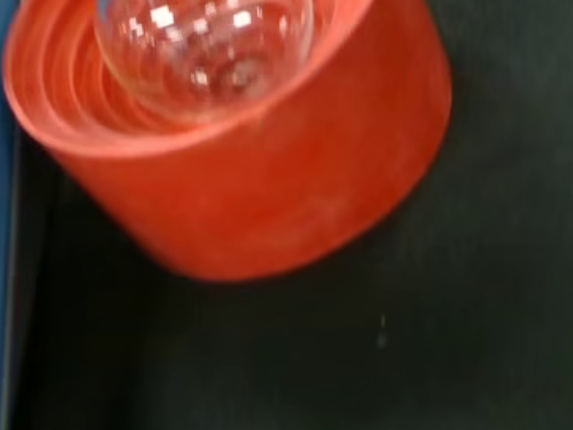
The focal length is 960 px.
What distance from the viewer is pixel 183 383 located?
0.210 m

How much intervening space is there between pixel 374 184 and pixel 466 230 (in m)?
0.022

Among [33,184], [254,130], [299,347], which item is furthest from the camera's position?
[33,184]

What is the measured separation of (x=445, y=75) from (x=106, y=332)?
10.0 cm

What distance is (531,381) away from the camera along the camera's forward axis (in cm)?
18.2

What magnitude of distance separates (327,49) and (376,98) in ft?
0.065

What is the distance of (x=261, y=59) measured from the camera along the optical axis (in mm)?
206

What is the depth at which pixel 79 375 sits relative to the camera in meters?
0.221

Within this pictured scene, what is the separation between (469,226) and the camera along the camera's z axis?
0.674 ft

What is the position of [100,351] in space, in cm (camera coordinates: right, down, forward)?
(-4.2, 3.1, 22.3)

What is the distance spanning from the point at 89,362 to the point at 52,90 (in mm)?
62

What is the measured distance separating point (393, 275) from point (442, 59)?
5.6 centimetres

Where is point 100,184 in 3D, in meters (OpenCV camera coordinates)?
(-0.039, -0.006, 0.201)

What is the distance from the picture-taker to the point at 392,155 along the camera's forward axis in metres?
0.207

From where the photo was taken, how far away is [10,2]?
0.757 feet

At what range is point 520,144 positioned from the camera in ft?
0.696

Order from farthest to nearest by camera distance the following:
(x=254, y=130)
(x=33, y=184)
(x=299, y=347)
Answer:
(x=33, y=184) → (x=299, y=347) → (x=254, y=130)

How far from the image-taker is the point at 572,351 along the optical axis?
0.597ft

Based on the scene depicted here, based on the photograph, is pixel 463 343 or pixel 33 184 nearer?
pixel 463 343

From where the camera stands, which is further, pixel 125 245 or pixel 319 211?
pixel 125 245

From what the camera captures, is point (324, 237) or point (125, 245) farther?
point (125, 245)

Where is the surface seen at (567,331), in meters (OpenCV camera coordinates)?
(0.053, 0.022, 0.184)

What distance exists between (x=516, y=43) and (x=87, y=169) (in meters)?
0.106
